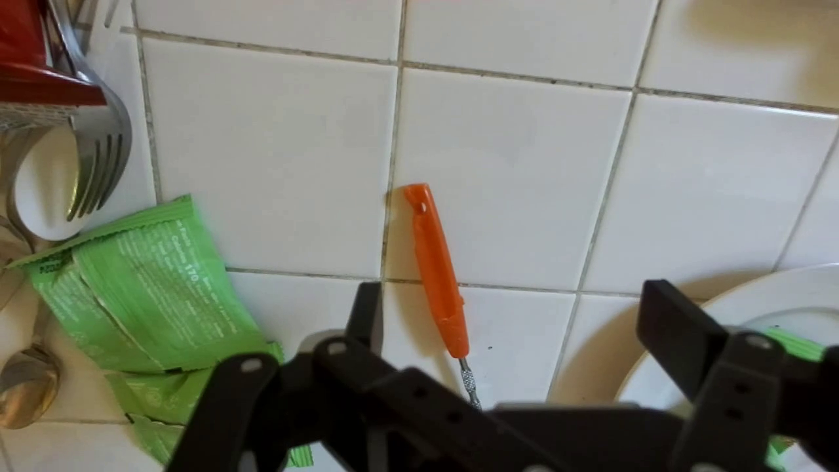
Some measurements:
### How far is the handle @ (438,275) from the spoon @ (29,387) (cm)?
Just about 24.2 centimetres.

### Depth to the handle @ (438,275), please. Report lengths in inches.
I'd say 9.8 inches.

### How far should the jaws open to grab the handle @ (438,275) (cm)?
I'd estimate 1.8 centimetres.

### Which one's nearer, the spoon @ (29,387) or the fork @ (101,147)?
The fork is closer.

